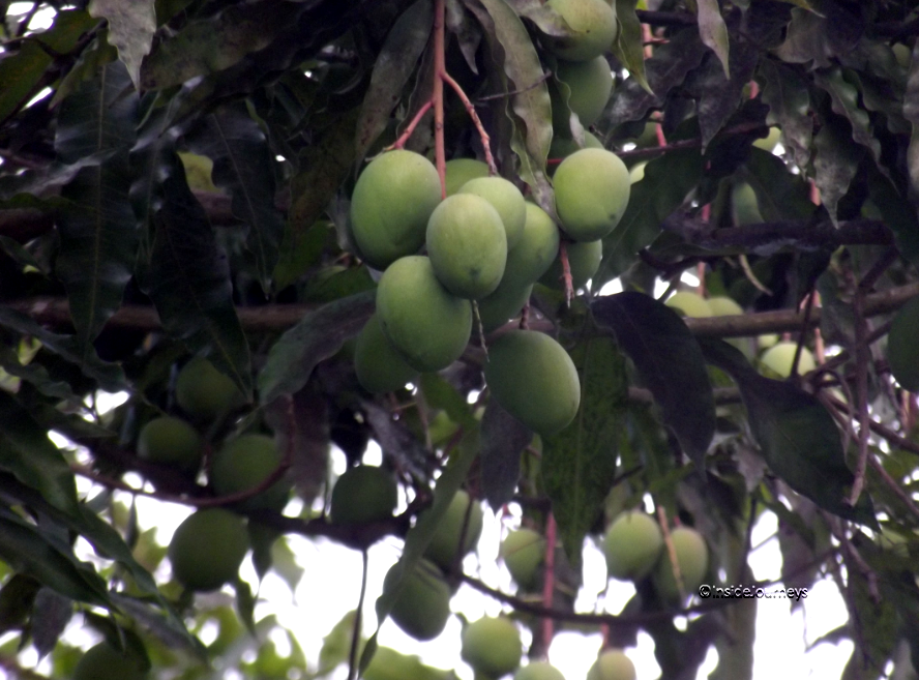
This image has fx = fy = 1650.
The fruit stem located at <549, 581> to the unripe mango located at <393, 206>, how far (m)? Format: JSON
=> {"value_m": 0.71}
Tell me the distance between the camera and the elongated leaf located at <96, 199>. Give it in m. Format: JSON
=> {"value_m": 1.22}
Who is nearer to the camera, the unripe mango located at <393, 206> or the fruit stem located at <549, 581>? Format: JSON
=> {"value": "unripe mango"}
